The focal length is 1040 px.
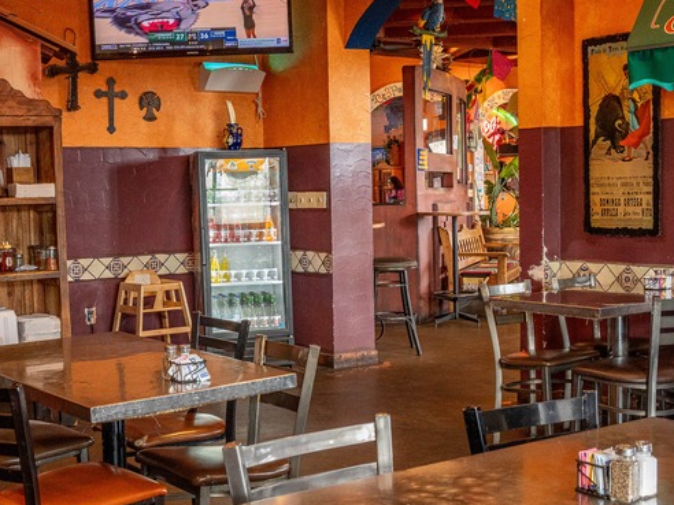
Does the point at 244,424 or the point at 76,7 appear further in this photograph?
the point at 76,7

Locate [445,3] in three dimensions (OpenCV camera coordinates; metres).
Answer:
(1.15, -2.64, 10.99)

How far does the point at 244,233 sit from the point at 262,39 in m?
1.64

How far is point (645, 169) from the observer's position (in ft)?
20.3

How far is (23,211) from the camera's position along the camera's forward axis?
7.13 meters

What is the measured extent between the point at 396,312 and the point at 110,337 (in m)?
5.99

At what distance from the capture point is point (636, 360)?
5587 mm

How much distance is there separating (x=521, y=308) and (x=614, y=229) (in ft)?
3.87

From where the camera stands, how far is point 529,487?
2.42 meters

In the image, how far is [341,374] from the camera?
844 cm

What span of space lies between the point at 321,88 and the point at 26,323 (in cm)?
317

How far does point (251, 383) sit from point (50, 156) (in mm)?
3825

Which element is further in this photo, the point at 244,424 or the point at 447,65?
the point at 447,65

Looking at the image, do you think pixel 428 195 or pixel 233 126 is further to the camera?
pixel 428 195

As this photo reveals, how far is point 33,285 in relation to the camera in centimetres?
713

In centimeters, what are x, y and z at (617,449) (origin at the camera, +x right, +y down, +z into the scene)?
(64, 45, 237)

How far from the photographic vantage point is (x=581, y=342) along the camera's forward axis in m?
6.27

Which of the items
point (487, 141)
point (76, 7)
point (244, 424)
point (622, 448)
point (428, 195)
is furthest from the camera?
point (487, 141)

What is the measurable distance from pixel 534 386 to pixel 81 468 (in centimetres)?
317

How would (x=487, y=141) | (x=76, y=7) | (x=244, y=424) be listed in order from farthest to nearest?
1. (x=487, y=141)
2. (x=76, y=7)
3. (x=244, y=424)

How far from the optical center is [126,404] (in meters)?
3.38

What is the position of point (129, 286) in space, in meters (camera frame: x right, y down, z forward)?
(-1.64, 0.27, 8.20)

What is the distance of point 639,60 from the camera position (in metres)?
5.63
